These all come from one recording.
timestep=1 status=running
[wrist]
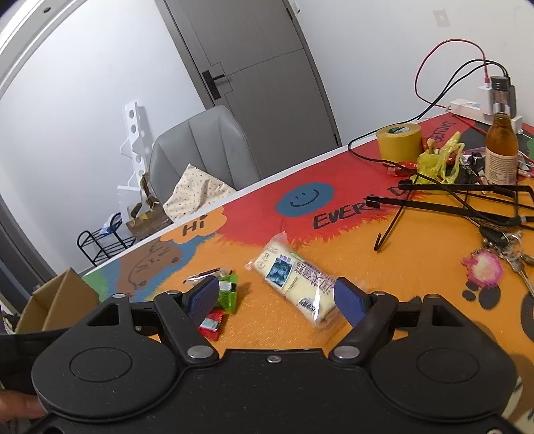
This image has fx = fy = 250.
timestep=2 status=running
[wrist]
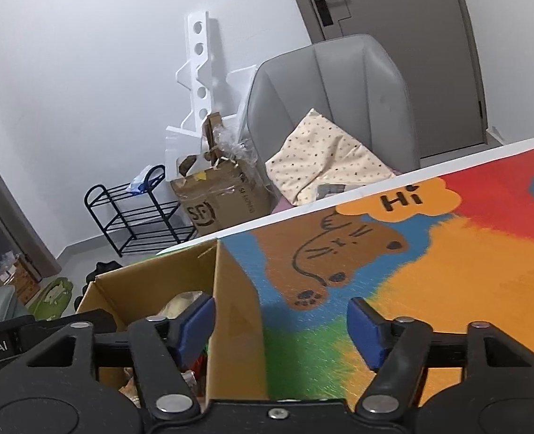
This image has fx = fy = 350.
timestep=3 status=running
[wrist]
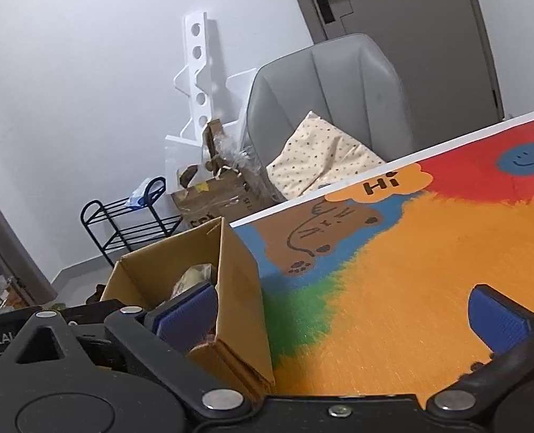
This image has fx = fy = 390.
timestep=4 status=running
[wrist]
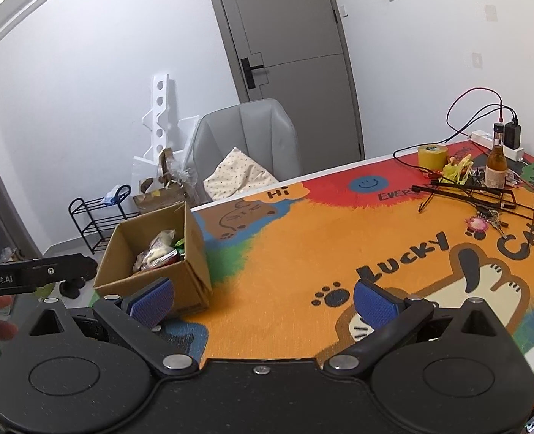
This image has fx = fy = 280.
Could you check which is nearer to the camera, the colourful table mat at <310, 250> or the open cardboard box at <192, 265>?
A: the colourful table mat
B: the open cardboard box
B: the open cardboard box
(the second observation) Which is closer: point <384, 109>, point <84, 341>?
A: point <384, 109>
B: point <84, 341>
B: point <84, 341>
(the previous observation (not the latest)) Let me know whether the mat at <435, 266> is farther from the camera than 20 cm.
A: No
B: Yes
B: Yes
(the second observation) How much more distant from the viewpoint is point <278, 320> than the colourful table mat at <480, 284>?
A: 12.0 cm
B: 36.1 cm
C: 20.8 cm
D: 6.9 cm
D: 6.9 cm
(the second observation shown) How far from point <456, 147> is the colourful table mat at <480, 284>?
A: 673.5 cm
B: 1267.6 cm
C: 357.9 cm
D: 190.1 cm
D: 190.1 cm
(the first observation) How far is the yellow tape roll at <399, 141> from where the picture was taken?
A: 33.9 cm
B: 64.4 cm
A: 33.9 cm
